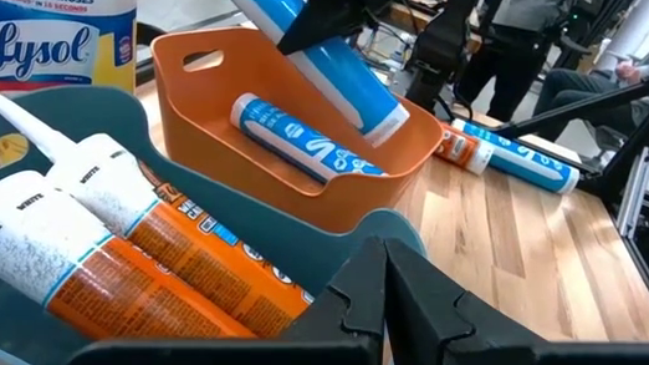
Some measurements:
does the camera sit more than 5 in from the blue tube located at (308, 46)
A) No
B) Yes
B)
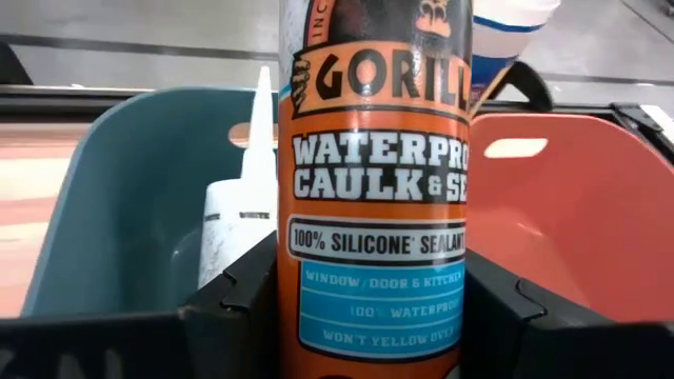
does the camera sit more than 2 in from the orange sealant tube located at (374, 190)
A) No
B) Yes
B)
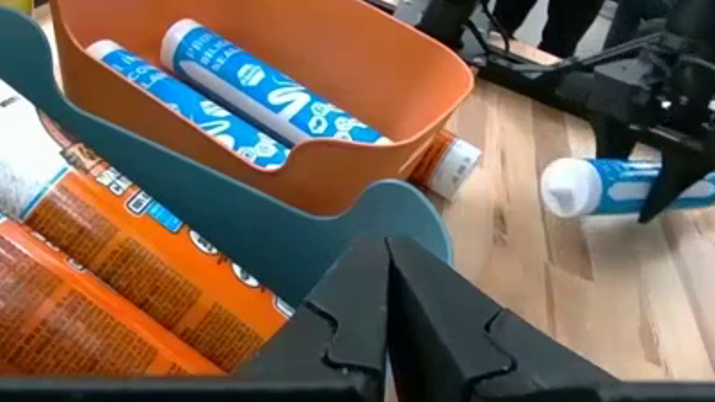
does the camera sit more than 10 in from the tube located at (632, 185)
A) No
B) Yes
B)
